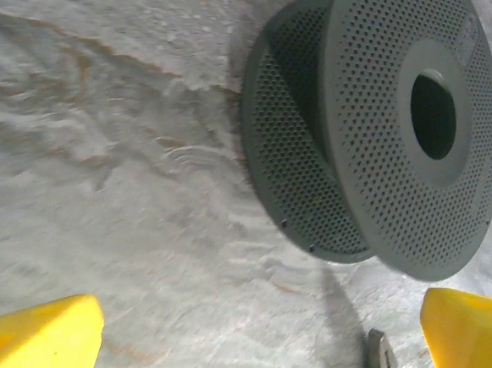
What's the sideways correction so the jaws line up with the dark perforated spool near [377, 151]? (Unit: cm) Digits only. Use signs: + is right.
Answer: +5.8
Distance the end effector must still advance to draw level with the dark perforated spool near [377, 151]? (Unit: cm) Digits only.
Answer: 8.6
